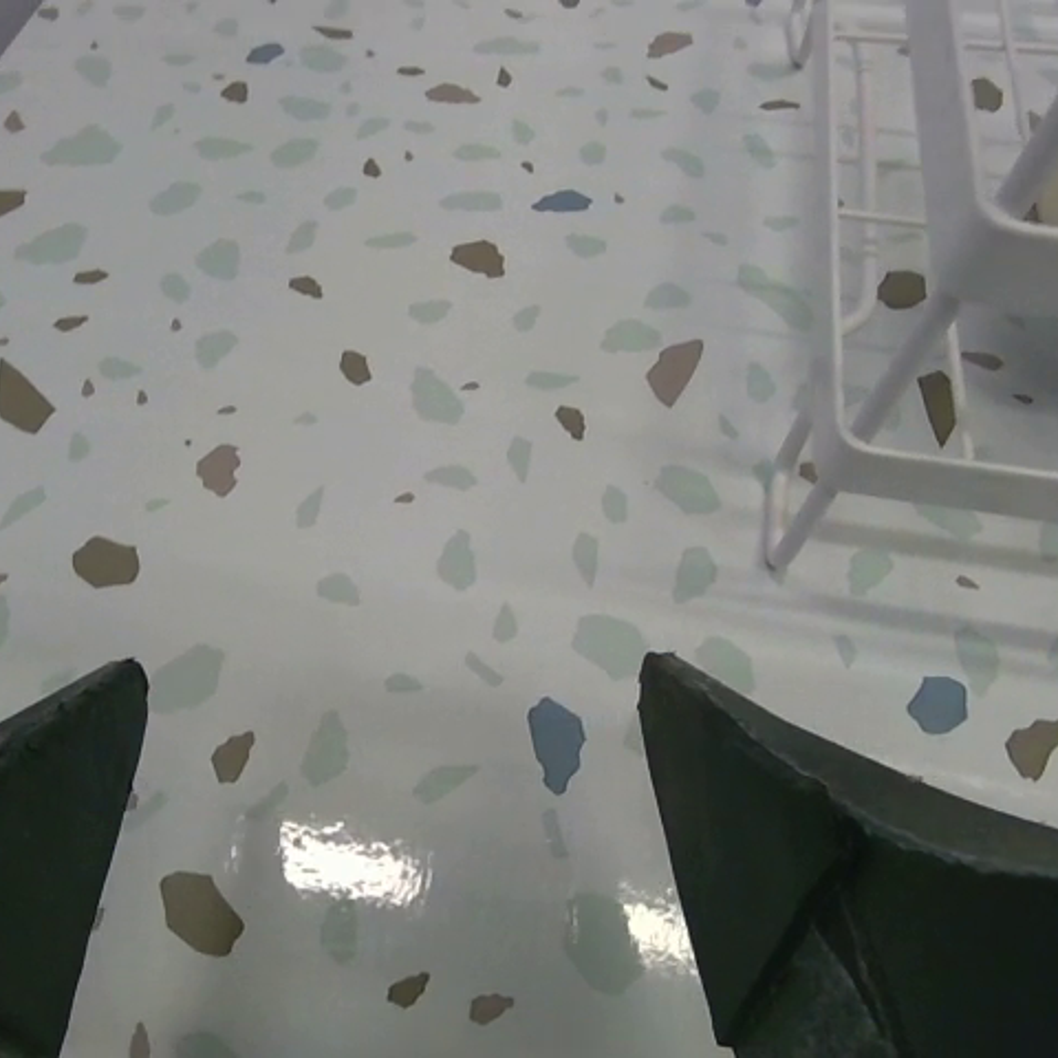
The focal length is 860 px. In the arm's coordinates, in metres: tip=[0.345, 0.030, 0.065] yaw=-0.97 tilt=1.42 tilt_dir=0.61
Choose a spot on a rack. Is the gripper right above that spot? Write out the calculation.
Rack: pixel (1006, 263)
Going straight down, the gripper lands at: (419, 775)
Offset right in the picture ≈ 0.094 m
Offset up in the picture ≈ 0.040 m
Picture right, in the arm's axes = (cos(yaw), sin(yaw)) = (cos(-0.97), sin(-0.97)) = (0.565, -0.825)
Picture up, in the arm's axes = (-sin(yaw), cos(yaw)) = (0.825, 0.565)
Move = offset right * picture right + offset up * picture up = 0.094 * (0.565, -0.825) + 0.040 * (0.825, 0.565) = (0.086, -0.055) m
Target = tip + move = (0.345, 0.030) + (0.086, -0.055) = (0.431, -0.025) m
Length of the move = sqrt(0.086^2 + (-0.055)^2) = 0.102 m
Lined up (within 0.02 m)? 0.102 >= 0.02, so no
